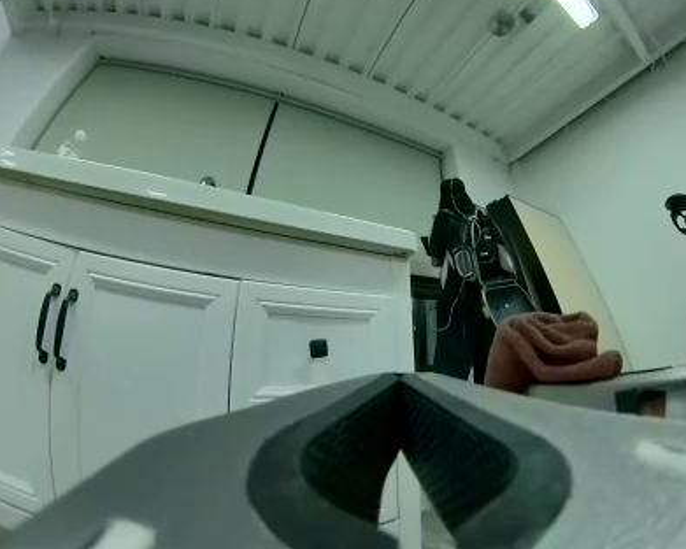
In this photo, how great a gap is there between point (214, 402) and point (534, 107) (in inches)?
128.53

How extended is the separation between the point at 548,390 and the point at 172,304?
19.59 inches

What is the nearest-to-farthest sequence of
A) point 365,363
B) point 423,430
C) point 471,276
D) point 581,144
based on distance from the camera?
point 423,430 → point 365,363 → point 471,276 → point 581,144

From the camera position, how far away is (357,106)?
210.1 cm

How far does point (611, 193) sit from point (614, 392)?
2828 millimetres

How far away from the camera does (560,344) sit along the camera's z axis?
0.120 metres

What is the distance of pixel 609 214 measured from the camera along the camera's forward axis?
1600 millimetres

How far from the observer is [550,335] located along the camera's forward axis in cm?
12.5

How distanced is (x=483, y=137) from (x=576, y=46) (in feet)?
4.504

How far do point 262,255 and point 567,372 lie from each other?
0.476m

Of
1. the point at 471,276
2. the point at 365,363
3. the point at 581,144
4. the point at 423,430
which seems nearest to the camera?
the point at 423,430

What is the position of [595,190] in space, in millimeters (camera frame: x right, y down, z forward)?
(2350, -746, 1708)

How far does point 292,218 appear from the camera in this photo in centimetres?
49.1

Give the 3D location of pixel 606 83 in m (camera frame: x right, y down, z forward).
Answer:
(2.401, -1.761, 1.314)

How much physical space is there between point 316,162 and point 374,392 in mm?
2152

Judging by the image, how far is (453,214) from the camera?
55.63 inches

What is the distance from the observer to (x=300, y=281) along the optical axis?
19.85 inches

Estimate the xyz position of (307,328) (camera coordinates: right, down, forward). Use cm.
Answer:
(-6.4, 9.9, 48.5)

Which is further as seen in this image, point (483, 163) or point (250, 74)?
point (483, 163)

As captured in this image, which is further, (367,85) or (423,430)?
(367,85)

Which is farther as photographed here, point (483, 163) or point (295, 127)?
point (483, 163)

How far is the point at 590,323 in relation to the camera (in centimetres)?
12.4

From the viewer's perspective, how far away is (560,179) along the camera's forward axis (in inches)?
80.00
